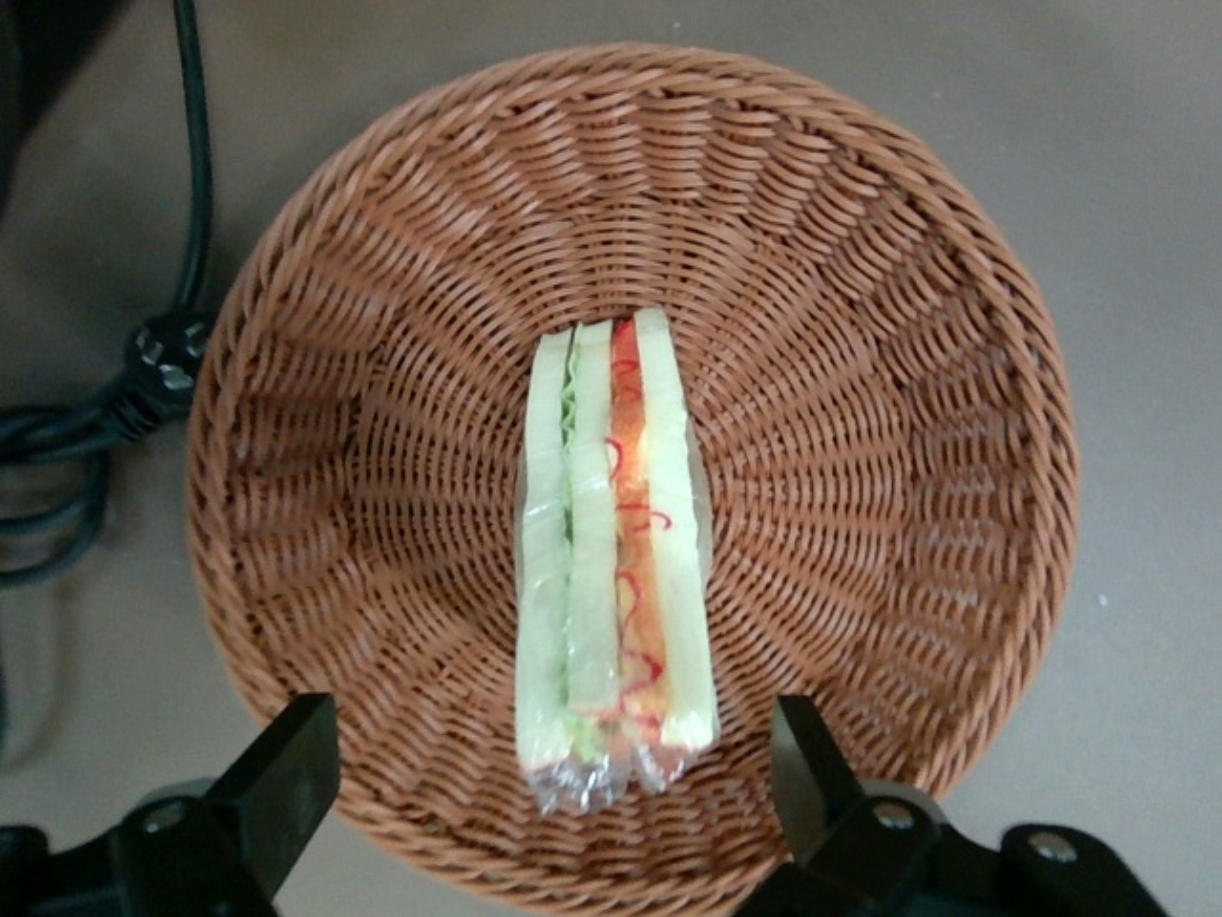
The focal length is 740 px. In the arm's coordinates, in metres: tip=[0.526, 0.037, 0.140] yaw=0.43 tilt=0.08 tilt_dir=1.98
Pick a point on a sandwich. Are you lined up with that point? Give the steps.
Sandwich: at (615, 554)
Spot straight below the gripper: (565, 679)
Gap right in the picture ≈ 0.013 m
Gap up in the picture ≈ 0.025 m
Picture right, in the arm's axes = (cos(yaw), sin(yaw)) = (cos(0.43), sin(0.43)) = (0.909, 0.417)
Picture up, in the arm's axes = (-sin(yaw), cos(yaw)) = (-0.417, 0.909)
Move = gap right × picture right + gap up × picture up = 0.013 × (0.909, 0.417) + 0.025 × (-0.417, 0.909) = (0.001, 0.028) m
New position = tip + move = (0.526, 0.037) + (0.001, 0.028) = (0.527, 0.065) m
Distance to move = √(0.001² + 0.028²) = 0.028 m
Lined up (within 0.02 m)? 0.028 ≥ 0.02, so no
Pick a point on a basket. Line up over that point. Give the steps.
Basket: at (898, 383)
Spot straight below the gripper: (565, 679)
Gap right in the picture ≈ 0.120 m
Gap up in the picture ≈ 0.073 m
Picture right, in the arm's axes = (cos(yaw), sin(yaw)) = (cos(0.43), sin(0.43)) = (0.909, 0.417)
Picture up, in the arm's axes = (-sin(yaw), cos(yaw)) = (-0.417, 0.909)
Move = gap right × picture right + gap up × picture up = 0.120 × (0.909, 0.417) + 0.073 × (-0.417, 0.909) = (0.079, 0.116) m
New position = tip + move = (0.526, 0.037) + (0.079, 0.116) = (0.605, 0.153) m
Distance to move = √(0.079² + 0.116²) = 0.140 m
Lined up before moving (within 0.02 m)? 0.140 ≥ 0.02, so no
